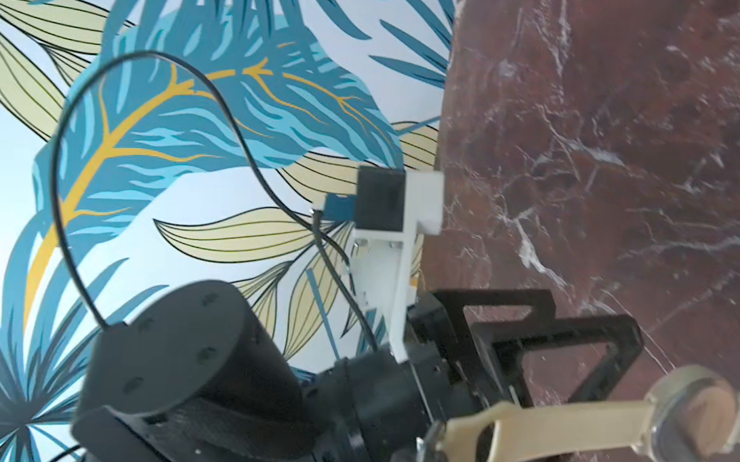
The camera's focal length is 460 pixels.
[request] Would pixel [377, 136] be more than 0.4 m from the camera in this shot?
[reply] yes
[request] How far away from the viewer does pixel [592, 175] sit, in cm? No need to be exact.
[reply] 34
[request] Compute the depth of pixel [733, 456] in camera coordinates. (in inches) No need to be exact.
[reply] 9
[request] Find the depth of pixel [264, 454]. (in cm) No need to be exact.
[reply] 19
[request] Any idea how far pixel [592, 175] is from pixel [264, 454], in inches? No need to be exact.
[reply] 11
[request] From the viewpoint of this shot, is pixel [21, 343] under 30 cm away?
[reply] no
